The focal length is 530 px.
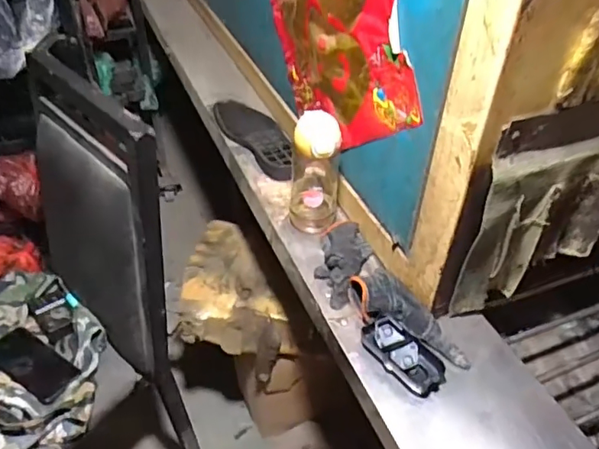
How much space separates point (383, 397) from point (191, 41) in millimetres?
1131

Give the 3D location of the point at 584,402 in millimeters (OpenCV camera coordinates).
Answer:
(414, 259, 772)

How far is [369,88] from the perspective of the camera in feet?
2.370

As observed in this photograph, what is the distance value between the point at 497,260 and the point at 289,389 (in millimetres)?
685

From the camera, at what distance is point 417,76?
23.98 inches

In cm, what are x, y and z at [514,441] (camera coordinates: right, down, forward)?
(24.8, 25.1, 61.3)

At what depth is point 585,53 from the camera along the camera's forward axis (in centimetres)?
50.0

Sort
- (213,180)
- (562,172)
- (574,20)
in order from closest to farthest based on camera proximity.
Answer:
(574,20), (562,172), (213,180)

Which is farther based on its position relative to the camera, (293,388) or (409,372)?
(293,388)

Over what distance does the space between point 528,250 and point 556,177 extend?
0.374 ft

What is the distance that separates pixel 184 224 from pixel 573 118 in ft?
5.666

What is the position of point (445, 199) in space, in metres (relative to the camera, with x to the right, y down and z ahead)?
(0.168, -0.029, 0.611)

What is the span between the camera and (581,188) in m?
0.658

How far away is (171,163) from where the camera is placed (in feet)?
6.584

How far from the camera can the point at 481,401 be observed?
0.649m

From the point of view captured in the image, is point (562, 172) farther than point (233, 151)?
No

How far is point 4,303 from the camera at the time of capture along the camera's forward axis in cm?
99.3

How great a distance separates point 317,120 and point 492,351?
0.397 meters

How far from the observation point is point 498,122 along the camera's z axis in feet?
1.724

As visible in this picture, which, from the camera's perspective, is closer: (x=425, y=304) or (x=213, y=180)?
(x=425, y=304)

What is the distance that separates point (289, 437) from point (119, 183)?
2.594 ft

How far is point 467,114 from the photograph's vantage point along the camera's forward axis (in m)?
0.540

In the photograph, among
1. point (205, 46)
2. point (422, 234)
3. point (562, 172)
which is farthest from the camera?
point (205, 46)
